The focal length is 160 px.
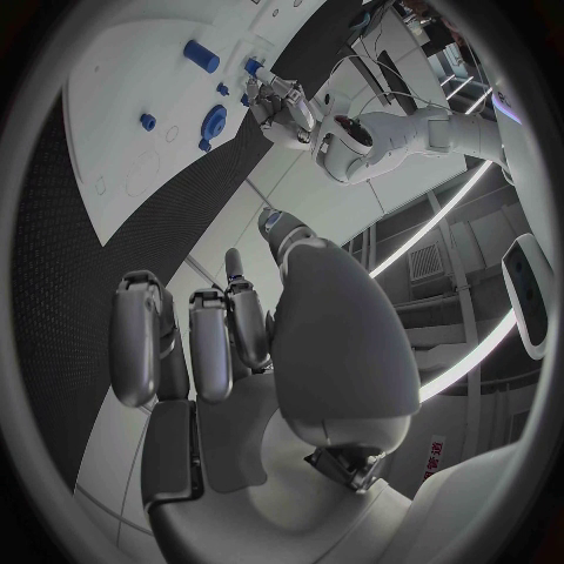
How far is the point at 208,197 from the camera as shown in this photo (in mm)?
585

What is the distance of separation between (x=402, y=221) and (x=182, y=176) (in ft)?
15.214

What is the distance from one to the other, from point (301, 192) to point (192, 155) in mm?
1530

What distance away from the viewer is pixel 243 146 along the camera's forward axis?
54.5 cm

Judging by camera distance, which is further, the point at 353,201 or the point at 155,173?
the point at 353,201

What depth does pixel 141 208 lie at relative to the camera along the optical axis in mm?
212

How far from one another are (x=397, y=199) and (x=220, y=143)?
1787 millimetres

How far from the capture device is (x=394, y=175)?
1.211 m

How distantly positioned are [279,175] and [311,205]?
0.441 m

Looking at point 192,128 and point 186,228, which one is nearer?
point 192,128

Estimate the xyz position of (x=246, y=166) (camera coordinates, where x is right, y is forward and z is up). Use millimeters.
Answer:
(-181, 827, 538)

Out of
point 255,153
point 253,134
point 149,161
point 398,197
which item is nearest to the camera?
point 149,161

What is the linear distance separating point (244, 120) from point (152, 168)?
0.329 metres

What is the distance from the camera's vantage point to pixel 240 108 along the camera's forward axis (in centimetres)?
28.4

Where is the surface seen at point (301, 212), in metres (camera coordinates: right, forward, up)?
(0.270, 1.706, 0.621)

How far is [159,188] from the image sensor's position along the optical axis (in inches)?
9.02

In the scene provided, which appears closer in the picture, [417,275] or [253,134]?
[253,134]

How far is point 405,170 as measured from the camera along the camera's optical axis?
113.3cm

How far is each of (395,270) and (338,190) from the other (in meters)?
1.902

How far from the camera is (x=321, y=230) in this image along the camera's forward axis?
173.0cm

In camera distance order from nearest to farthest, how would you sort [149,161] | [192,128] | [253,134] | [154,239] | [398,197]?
[149,161] → [192,128] → [154,239] → [253,134] → [398,197]

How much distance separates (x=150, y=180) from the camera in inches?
7.36

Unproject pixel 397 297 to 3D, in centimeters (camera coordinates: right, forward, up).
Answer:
(221.6, 243.3, -24.2)
